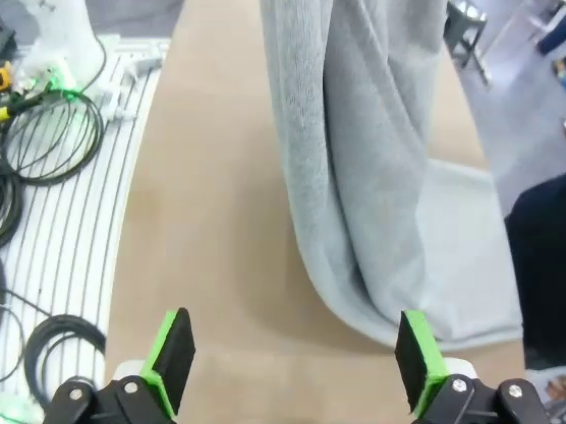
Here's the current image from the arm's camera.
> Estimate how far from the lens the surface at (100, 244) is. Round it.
58 centimetres
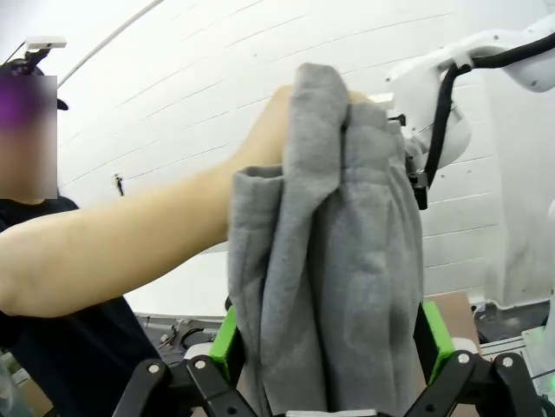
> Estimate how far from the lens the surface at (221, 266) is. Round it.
142 centimetres
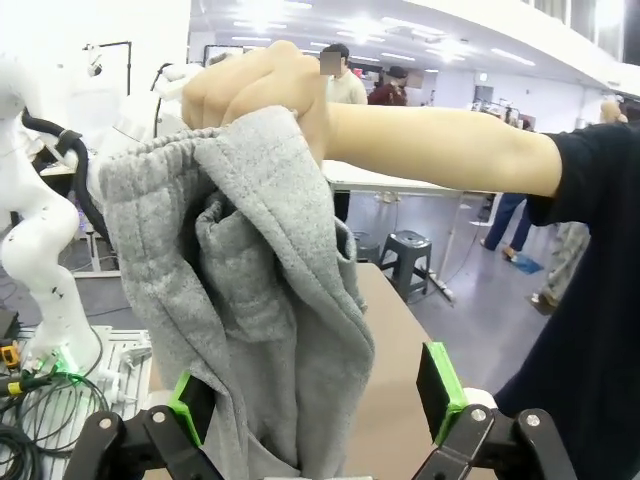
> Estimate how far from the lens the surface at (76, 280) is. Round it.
219 centimetres
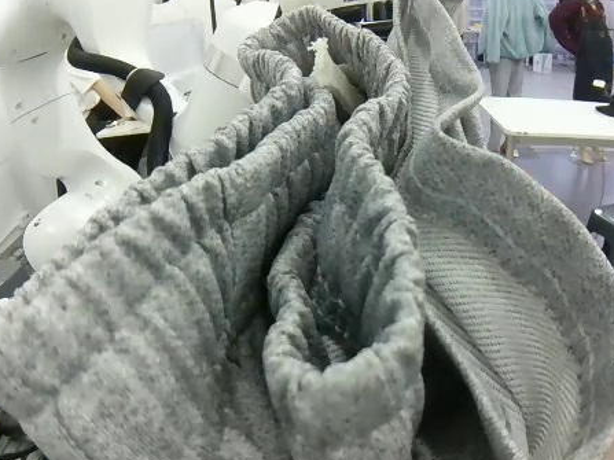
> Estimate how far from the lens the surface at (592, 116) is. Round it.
186 centimetres
